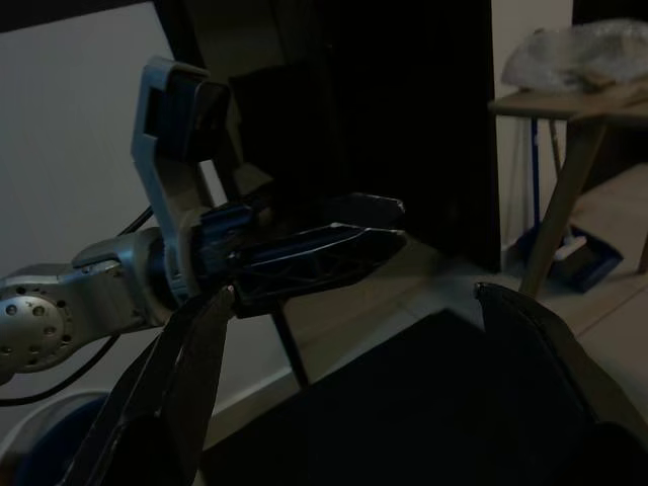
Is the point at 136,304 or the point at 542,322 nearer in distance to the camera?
the point at 542,322

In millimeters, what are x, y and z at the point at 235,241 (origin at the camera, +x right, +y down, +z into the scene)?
(-37, 2, 178)

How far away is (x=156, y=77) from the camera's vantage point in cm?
17.6

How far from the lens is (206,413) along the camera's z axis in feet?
0.280

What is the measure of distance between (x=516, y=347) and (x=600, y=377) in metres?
0.018

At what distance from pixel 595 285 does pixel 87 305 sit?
1.146m

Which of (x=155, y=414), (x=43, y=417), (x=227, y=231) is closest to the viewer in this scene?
(x=155, y=414)

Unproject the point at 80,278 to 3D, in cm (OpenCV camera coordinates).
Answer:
(-12.9, 2.3, 22.0)

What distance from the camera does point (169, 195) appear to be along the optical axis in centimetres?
18.9

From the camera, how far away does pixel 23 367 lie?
8.73 inches

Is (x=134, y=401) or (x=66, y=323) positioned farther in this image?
(x=66, y=323)

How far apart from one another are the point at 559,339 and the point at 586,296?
1117mm

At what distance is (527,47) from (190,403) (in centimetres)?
100.5

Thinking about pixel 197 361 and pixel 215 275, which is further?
pixel 215 275

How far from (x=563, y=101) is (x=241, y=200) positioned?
0.820 meters

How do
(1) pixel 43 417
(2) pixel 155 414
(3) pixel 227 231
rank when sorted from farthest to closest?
(1) pixel 43 417 → (3) pixel 227 231 → (2) pixel 155 414

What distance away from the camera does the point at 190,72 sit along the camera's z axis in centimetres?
18.4

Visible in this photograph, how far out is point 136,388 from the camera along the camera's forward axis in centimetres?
7.1

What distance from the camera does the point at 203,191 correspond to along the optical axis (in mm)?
219

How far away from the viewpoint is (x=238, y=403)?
94.1 cm

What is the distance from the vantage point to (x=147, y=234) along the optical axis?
222 millimetres

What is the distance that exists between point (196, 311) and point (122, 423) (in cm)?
2.8

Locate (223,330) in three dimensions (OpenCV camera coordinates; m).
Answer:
(-0.025, 0.024, 0.103)
